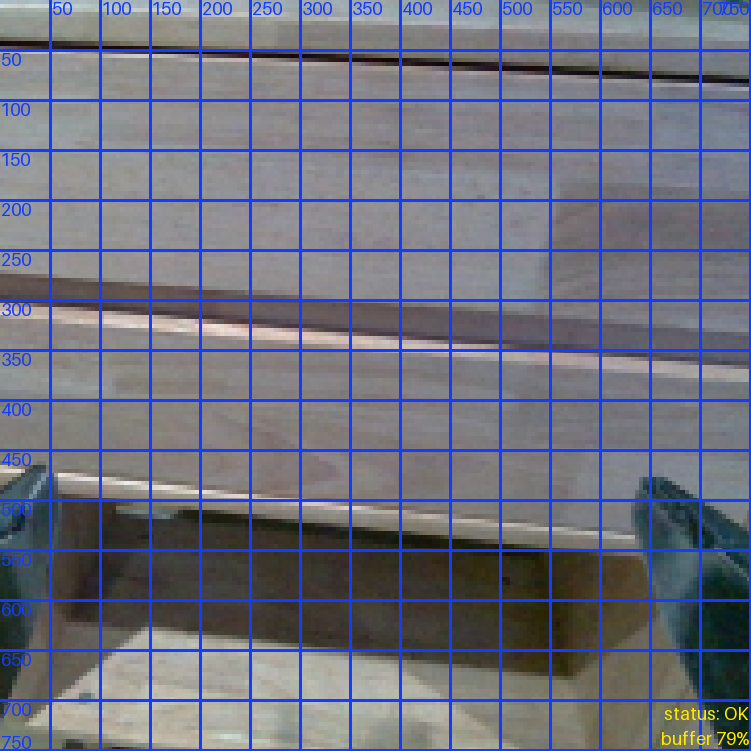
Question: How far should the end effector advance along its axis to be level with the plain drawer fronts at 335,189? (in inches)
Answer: 11.1 in.

